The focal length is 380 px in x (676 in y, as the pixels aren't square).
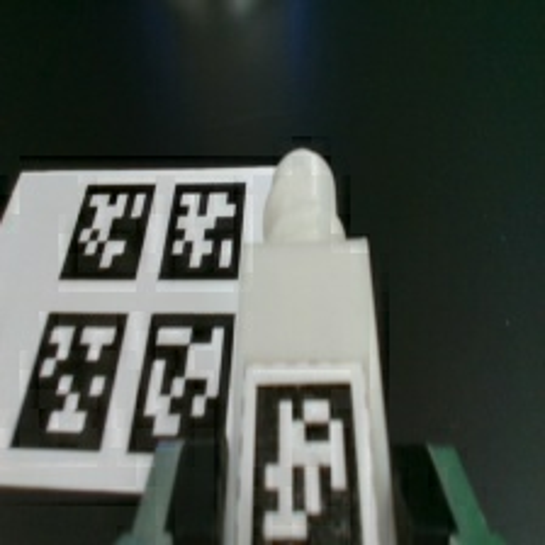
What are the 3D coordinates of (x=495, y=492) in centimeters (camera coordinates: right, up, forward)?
(9.6, -5.6, 17.0)

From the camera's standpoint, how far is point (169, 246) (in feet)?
0.777

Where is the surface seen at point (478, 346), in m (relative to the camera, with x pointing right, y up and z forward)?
(0.103, -0.023, 0.197)

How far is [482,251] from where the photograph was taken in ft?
0.722

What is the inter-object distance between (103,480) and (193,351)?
5.4 centimetres

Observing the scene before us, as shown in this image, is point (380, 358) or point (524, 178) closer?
point (380, 358)

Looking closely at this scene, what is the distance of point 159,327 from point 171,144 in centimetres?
9.1

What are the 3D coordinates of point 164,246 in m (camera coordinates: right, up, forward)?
(-0.069, 0.007, 0.237)

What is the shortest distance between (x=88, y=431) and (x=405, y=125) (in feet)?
0.726

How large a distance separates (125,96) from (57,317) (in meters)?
0.121

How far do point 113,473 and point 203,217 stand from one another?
10.0cm

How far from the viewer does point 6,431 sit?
0.196m

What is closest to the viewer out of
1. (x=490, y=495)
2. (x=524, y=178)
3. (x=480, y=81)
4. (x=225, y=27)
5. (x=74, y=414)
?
(x=490, y=495)

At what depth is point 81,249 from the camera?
240 millimetres

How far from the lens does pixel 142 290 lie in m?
0.225

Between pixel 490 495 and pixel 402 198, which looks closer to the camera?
pixel 490 495

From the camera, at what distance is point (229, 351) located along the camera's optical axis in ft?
0.674

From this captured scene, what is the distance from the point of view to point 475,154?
9.86 inches

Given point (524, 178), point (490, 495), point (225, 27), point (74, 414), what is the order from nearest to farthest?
point (490, 495), point (74, 414), point (524, 178), point (225, 27)

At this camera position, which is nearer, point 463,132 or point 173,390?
point 173,390

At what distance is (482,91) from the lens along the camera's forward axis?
0.275 meters

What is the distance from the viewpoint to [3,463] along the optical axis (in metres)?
0.189
